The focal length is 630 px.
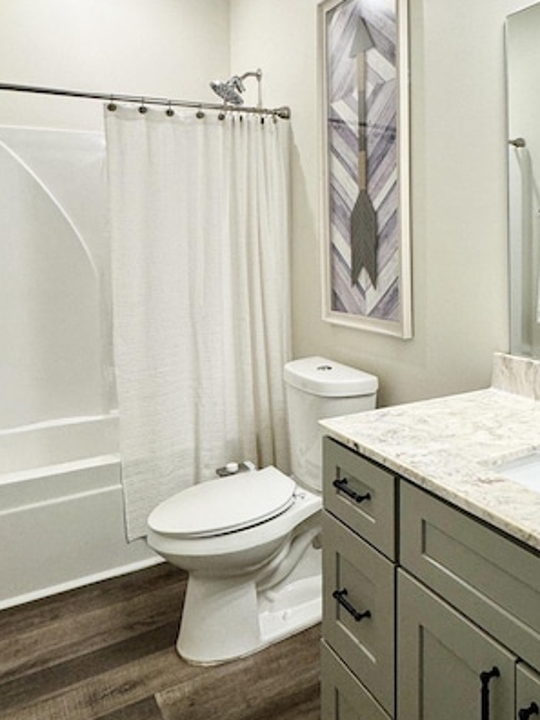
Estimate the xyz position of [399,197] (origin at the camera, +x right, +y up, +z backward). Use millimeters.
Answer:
(410, 520, -1905)

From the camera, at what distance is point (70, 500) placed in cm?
266

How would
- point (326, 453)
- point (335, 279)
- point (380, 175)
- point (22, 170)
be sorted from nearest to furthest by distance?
point (326, 453)
point (380, 175)
point (335, 279)
point (22, 170)

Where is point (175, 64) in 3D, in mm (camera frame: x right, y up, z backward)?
(-459, 1471, -3036)

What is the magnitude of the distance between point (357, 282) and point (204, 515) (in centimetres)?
89

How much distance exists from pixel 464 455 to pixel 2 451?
7.72ft

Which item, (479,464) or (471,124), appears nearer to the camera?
(479,464)

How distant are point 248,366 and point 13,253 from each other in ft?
3.90

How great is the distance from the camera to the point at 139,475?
252 centimetres

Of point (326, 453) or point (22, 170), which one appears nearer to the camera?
point (326, 453)

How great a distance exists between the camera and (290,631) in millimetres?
2247

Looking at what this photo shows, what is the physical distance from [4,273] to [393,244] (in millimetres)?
1825

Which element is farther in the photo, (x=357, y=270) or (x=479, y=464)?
(x=357, y=270)

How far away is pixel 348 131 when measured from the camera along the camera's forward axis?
219cm

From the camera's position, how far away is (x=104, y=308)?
109 inches

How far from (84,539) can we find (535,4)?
7.89 ft

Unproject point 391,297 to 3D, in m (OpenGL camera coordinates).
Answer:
(0.40, 0.22, -2.03)

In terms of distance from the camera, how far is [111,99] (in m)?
2.28

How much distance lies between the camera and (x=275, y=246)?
8.59 ft

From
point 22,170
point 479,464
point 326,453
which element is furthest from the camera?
point 22,170

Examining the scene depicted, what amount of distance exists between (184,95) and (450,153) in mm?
1859

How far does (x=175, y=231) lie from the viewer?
8.12 ft

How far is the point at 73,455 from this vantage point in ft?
10.2
